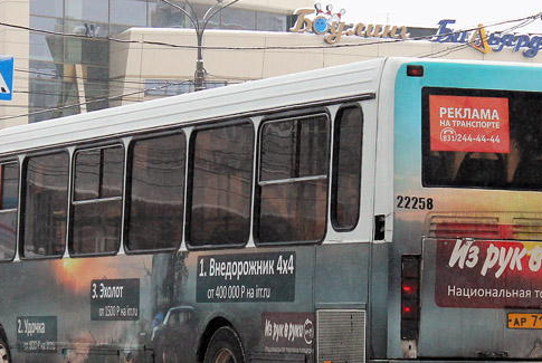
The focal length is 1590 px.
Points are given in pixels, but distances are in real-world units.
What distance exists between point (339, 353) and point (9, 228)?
6041mm

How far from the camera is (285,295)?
12.3 meters

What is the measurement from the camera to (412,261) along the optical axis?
11210mm

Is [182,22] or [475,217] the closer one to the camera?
[475,217]

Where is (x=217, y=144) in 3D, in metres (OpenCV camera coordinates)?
(-0.45, -0.31, 13.31)

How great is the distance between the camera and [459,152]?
11.5 metres

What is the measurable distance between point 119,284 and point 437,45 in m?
54.6

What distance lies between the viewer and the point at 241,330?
42.1 feet

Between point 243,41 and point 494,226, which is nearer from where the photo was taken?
point 494,226

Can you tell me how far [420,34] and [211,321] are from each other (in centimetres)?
5638

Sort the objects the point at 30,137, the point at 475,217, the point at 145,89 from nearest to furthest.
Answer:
the point at 475,217, the point at 30,137, the point at 145,89

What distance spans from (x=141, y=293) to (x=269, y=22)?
63.5 meters

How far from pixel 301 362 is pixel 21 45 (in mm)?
56978

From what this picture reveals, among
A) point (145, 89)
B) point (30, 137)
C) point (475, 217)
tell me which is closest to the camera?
point (475, 217)

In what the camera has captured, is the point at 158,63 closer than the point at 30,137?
No

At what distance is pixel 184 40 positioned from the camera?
6551 cm

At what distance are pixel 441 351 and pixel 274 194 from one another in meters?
2.06

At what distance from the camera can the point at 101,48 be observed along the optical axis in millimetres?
69008

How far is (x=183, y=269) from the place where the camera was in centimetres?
1367

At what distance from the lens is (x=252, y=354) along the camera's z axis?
1267 cm

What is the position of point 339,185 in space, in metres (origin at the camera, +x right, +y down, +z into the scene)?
(0.51, 0.03, 11.80)

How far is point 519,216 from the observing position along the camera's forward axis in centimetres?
1150

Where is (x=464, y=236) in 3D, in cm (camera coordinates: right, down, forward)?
(139, 39, 1135)
